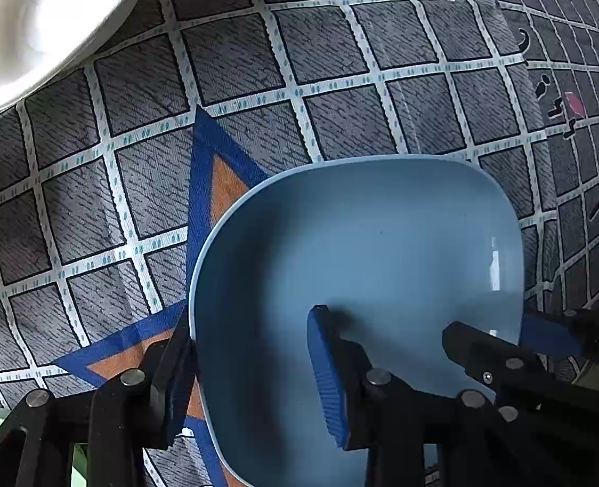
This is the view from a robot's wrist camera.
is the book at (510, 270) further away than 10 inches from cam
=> I can't tell, because I don't see any book.
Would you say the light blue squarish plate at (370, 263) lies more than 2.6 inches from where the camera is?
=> yes
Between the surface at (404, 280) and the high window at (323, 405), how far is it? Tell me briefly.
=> I can't spot any high window.
